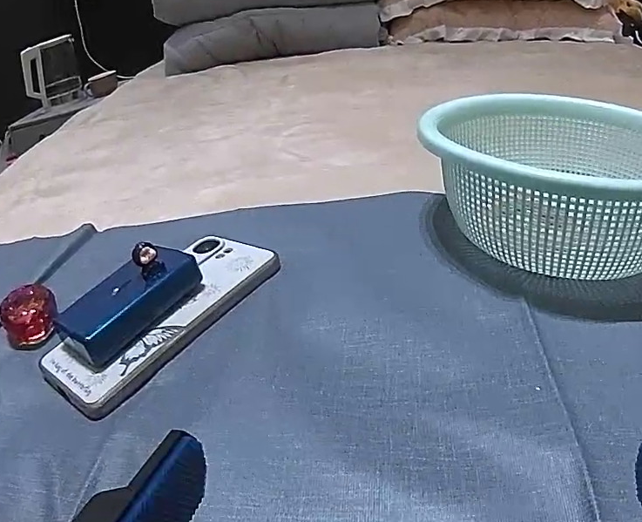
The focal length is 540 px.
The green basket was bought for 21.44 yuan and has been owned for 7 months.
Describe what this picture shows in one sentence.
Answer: A mint-green mesh basket, a phone with a shiny blue box lying on it and a small red object sit on a grey-blue cloth spread over a bed, with pillows at the far end.
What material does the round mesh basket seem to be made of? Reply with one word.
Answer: Plastic
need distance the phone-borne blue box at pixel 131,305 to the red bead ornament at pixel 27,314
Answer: 96 mm
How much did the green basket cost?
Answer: The green basket cost 21.44 yuan.
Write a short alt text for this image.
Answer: A basket, a phone and a few small items on a cloth-covered bed.
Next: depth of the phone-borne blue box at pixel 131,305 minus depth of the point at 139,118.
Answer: -619 mm
